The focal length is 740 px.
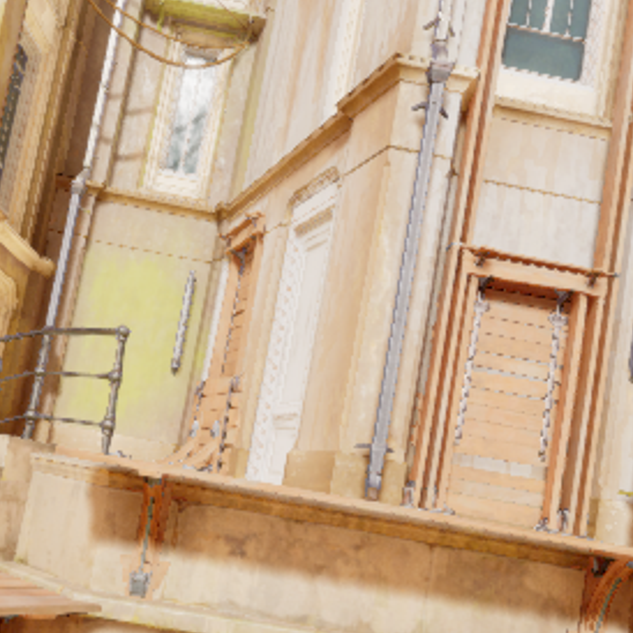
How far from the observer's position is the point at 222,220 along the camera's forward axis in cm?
1304

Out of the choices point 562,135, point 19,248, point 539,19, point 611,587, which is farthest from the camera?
point 19,248

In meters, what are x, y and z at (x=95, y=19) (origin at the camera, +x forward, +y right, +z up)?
(13.82, -3.95, 5.13)

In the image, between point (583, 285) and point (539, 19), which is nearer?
point (583, 285)

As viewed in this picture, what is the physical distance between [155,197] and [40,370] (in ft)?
24.5

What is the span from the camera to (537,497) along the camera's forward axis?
304 inches

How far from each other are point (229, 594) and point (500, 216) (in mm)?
5226

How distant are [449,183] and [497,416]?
8.35ft

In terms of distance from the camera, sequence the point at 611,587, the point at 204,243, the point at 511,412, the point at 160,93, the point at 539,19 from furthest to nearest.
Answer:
the point at 160,93 > the point at 204,243 > the point at 539,19 > the point at 511,412 > the point at 611,587

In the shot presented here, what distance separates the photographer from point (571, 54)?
9.46m

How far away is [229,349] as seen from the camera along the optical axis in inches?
471

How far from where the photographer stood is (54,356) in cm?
1221

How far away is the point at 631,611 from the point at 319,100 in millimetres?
8035

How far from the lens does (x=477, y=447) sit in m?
7.76

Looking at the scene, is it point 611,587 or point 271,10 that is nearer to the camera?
point 611,587

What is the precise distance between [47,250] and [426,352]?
24.7ft

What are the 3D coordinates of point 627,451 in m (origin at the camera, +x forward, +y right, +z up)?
(7.70, 3.18, -1.44)

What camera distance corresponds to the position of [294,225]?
10512mm

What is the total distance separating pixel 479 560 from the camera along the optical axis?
5.38m

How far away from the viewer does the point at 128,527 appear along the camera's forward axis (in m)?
5.11

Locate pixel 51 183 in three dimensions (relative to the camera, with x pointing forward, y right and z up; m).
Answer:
(12.63, -4.47, 2.14)

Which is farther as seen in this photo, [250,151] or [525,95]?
[250,151]

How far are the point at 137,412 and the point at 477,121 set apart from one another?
7190 millimetres
